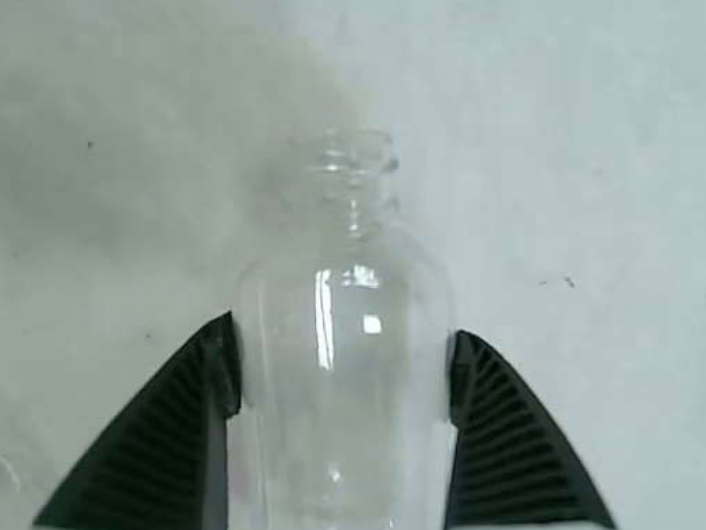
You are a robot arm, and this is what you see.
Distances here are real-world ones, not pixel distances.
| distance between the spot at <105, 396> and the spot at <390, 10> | 11 centimeters. |
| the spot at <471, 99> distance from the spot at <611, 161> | 3 centimeters. |
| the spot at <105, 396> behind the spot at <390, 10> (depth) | 4 centimeters. |
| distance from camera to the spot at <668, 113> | 13 centimeters. |
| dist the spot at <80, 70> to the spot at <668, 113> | 12 centimeters. |
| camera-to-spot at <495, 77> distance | 13 centimeters. |
